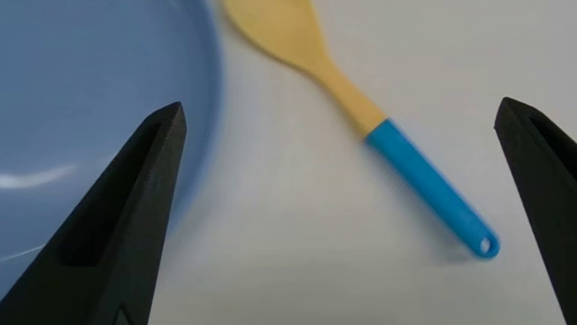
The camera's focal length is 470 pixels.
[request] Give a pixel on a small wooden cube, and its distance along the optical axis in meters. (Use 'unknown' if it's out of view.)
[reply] unknown
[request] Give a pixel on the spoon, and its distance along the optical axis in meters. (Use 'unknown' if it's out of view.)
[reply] [349, 95], 0.227 m
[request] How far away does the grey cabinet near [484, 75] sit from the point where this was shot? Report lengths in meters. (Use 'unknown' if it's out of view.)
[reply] unknown
